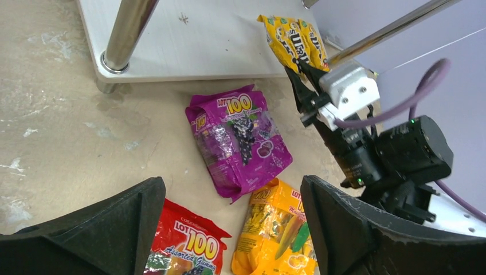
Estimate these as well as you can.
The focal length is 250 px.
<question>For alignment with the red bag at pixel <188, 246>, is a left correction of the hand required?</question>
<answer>Yep</answer>
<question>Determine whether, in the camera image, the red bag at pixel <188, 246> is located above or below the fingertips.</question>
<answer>Below</answer>
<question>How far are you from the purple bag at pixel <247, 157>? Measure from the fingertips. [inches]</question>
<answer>Around 9.6 inches</answer>
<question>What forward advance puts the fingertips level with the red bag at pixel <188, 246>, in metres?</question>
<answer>Around 0.014 metres</answer>
